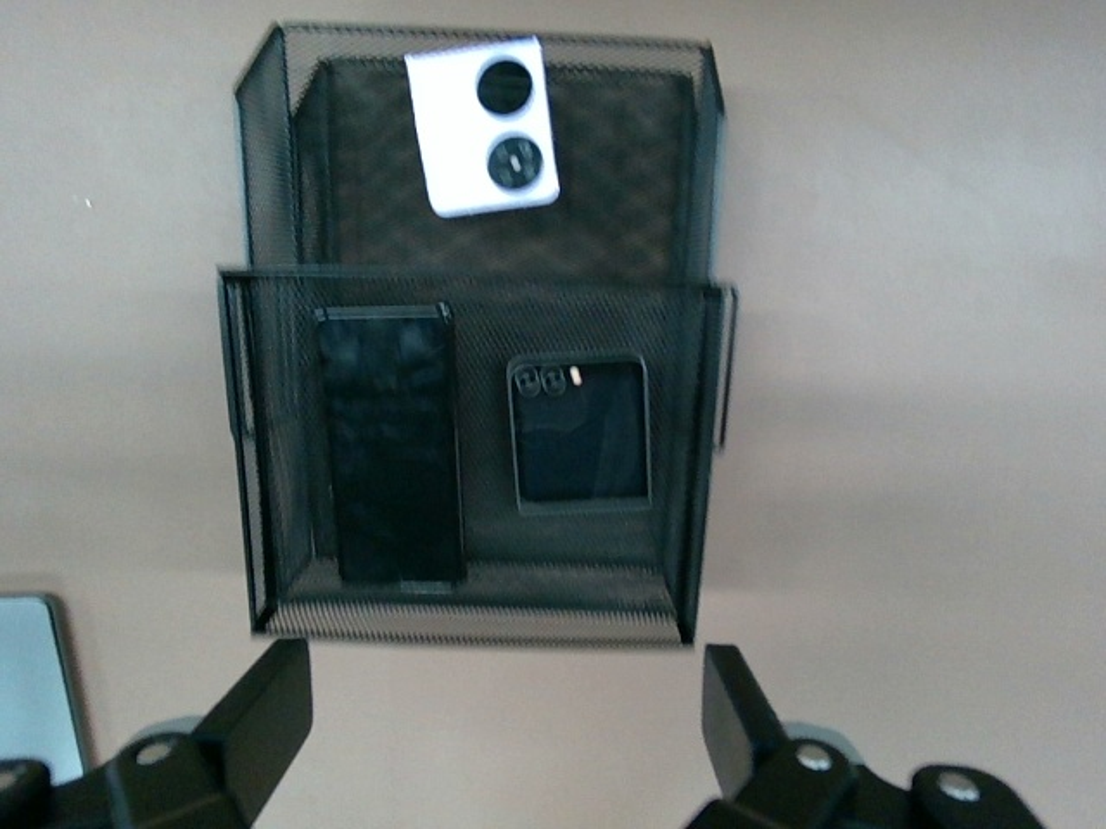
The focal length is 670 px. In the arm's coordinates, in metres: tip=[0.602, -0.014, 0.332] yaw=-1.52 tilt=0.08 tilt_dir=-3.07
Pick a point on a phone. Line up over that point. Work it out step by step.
Phone: pixel (386, 354)
Going straight down, the gripper lands at: (532, 456)
Error right in the picture: about -0.074 m
Error up in the picture: about 0.056 m
Picture right, in the arm's axes = (cos(yaw), sin(yaw)) = (cos(-1.52), sin(-1.52)) = (0.051, -0.999)
Picture up, in the arm's axes = (-sin(yaw), cos(yaw)) = (0.999, 0.051)
Move = error right * picture right + error up * picture up = -0.074 * (0.051, -0.999) + 0.056 * (0.999, 0.051) = (0.052, 0.077) m
New position = tip + move = (0.602, -0.014) + (0.052, 0.077) = (0.654, 0.063) m
Length of the move = sqrt(0.052^2 + 0.077^2) = 0.093 m
Lined up before the move (within 0.02 m)? 0.093 >= 0.02, so no
